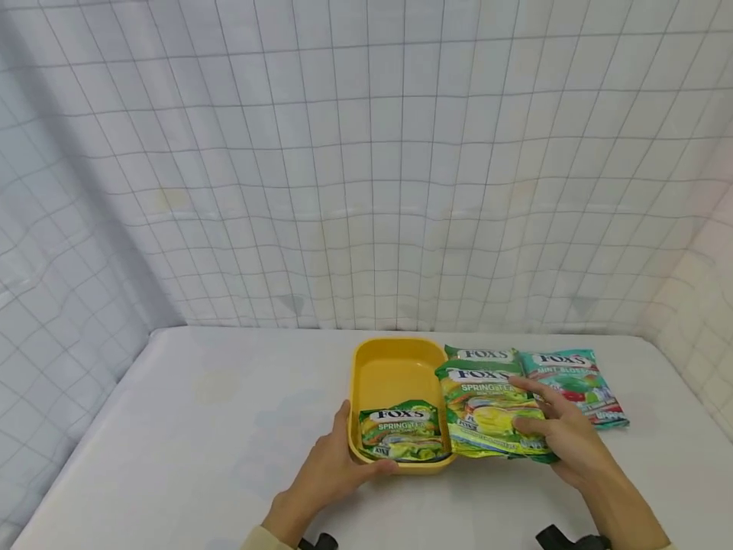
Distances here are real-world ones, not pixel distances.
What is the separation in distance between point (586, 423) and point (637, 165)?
40.8cm

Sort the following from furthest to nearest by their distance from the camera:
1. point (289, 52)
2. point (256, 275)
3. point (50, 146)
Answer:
point (256, 275) → point (50, 146) → point (289, 52)

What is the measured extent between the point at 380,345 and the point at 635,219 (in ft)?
1.55

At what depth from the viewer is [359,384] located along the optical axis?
0.64 m

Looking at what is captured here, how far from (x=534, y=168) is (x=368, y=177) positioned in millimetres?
247

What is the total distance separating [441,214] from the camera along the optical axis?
59.2 centimetres

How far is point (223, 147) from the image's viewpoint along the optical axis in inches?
21.13

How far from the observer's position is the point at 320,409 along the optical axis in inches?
24.48

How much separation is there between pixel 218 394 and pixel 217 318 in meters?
0.19

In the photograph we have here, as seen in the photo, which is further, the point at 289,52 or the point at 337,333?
the point at 337,333

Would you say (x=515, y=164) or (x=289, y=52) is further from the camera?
(x=515, y=164)

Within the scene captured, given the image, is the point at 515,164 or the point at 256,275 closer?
the point at 515,164

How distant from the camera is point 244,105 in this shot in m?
0.49

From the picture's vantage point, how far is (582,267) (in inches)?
26.57

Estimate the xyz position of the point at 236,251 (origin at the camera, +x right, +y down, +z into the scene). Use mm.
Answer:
(-239, -48, 659)

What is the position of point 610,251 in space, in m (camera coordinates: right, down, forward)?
(0.420, -0.045, 0.647)

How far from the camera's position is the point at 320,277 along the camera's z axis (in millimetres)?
691

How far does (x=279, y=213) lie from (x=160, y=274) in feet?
0.97

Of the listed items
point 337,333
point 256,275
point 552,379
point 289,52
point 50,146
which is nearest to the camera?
point 289,52

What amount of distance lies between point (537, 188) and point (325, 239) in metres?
0.35

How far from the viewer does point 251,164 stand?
0.55 m

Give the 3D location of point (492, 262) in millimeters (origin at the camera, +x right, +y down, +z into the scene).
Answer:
(219, -24, 647)

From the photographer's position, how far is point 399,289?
0.72 m
